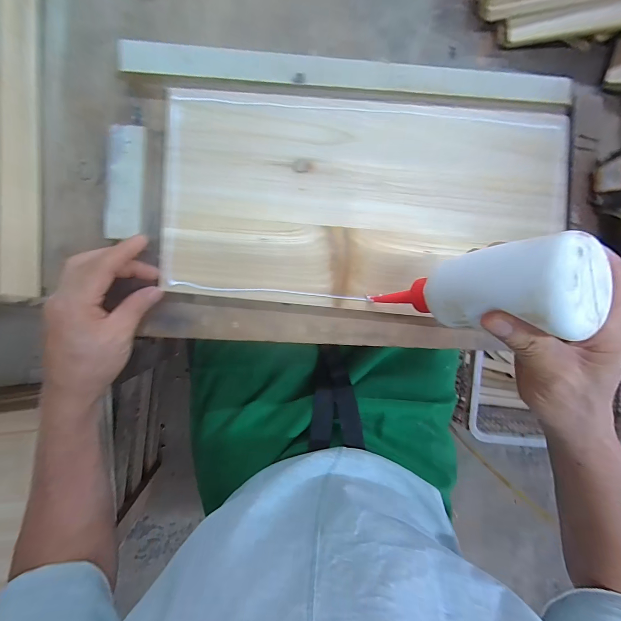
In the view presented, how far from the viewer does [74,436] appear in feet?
0.84

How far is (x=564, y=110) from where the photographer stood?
1.140ft

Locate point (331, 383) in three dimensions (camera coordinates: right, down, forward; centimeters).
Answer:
(2.6, 8.9, 37.9)

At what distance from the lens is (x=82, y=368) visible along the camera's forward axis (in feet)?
0.82

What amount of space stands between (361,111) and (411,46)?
10.7cm

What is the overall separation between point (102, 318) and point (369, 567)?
26.8 centimetres

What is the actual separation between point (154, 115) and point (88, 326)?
21.7 centimetres

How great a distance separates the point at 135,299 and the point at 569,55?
544mm

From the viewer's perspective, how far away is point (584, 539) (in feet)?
0.84

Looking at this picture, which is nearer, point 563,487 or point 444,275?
point 444,275

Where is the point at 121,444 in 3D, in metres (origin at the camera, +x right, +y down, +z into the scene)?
(-0.430, 0.305, 0.708)

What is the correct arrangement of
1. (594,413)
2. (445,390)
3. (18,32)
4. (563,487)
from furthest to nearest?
(445,390)
(18,32)
(563,487)
(594,413)

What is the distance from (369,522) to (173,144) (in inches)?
14.53

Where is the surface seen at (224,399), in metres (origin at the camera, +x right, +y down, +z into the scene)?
(-0.111, 0.114, 0.402)

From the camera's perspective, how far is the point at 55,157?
306mm

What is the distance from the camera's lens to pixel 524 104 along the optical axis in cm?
34.3

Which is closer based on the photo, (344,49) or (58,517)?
(58,517)

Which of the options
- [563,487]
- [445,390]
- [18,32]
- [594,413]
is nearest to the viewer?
[594,413]

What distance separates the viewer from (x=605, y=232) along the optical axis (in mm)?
355

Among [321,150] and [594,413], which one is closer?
[594,413]

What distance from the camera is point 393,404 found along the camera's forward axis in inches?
15.66

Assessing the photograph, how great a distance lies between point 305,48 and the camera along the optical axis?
32.3 cm

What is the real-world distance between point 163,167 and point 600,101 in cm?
48.6
